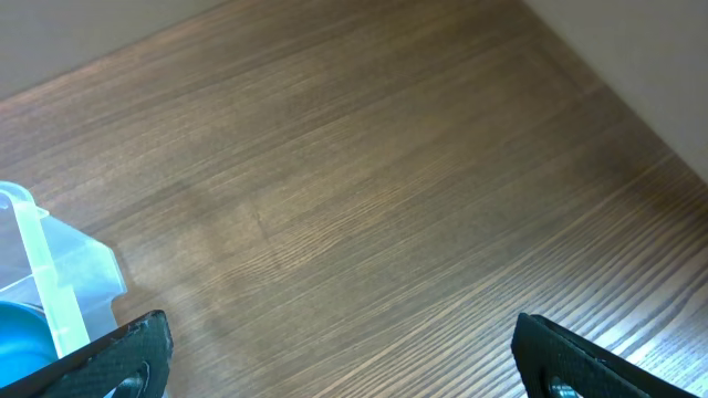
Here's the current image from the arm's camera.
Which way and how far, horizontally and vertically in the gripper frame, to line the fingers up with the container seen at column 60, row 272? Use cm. Move the gripper 22.2 cm to the left and 9.3 cm down.
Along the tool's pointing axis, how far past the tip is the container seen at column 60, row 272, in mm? That'd be 149 mm.
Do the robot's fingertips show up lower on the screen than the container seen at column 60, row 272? Yes.
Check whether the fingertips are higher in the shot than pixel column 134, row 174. No.
